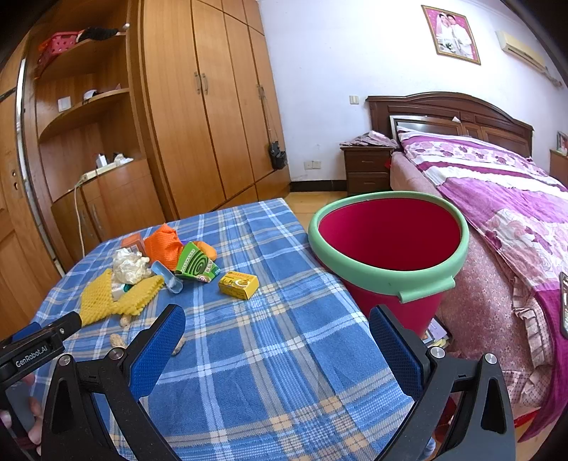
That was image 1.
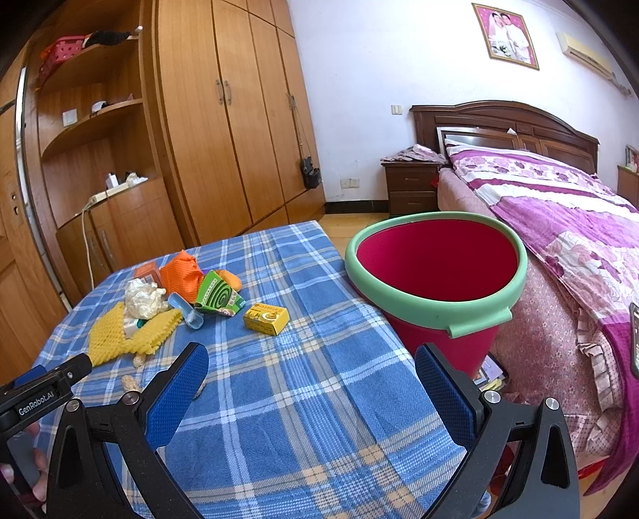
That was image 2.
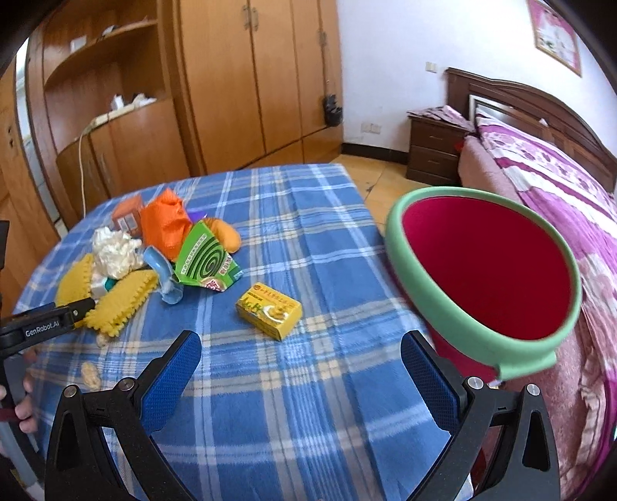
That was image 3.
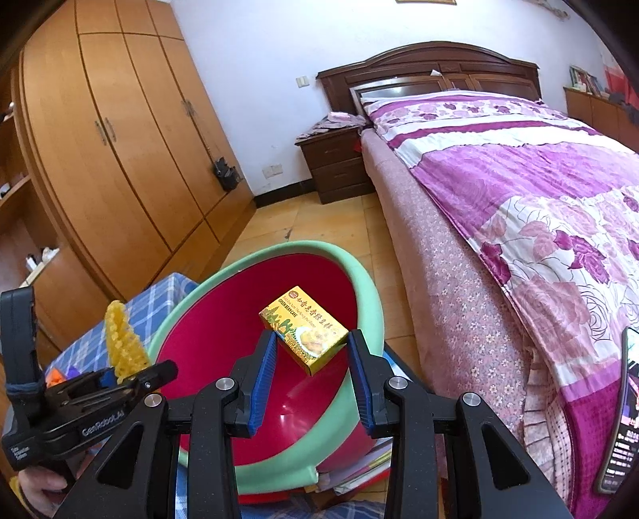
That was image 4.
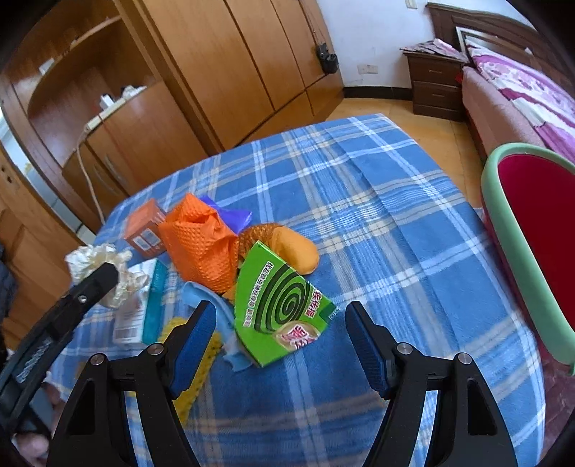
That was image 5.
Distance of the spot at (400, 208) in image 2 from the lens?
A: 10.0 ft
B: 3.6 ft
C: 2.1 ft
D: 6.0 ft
D
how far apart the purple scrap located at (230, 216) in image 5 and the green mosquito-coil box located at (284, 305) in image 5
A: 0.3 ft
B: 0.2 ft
A
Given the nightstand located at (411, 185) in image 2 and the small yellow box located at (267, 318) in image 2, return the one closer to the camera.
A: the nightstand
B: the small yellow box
B
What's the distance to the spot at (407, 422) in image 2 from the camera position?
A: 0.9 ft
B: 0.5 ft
B
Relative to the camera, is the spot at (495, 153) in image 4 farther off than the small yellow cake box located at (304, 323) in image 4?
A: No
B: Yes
B
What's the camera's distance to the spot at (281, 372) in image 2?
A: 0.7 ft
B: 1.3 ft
A
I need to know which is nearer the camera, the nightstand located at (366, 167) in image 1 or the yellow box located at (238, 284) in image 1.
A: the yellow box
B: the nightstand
A
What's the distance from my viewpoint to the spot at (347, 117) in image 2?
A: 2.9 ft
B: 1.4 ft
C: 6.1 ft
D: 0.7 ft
C
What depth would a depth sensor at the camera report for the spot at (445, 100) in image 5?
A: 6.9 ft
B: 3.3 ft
B
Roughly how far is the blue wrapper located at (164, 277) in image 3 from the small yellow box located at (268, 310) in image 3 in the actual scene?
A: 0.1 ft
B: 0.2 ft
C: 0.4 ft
C
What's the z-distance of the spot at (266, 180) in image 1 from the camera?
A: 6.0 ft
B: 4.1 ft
A
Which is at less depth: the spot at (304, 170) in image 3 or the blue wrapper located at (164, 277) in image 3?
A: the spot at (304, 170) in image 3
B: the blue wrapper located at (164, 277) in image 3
B
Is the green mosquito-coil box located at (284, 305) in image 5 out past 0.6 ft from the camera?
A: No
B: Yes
A
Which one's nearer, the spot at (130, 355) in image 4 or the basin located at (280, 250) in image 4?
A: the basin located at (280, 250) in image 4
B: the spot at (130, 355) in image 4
B
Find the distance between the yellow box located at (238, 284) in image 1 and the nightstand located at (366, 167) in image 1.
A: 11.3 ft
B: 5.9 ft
B
